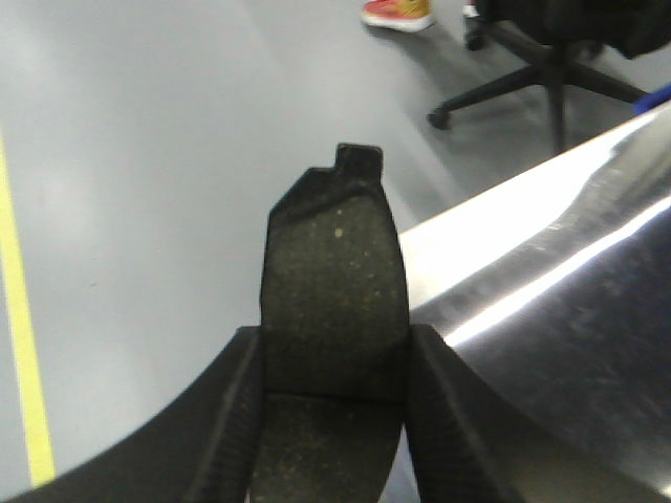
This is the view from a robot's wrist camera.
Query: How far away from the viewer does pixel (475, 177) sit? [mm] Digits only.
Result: 1448
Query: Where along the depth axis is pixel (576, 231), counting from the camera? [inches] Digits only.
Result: 18.9
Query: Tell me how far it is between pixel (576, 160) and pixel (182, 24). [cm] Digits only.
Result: 169.6
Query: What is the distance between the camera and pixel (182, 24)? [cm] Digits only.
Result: 186.4
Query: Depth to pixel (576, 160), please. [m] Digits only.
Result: 0.517
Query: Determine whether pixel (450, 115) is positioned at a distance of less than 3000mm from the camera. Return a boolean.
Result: True
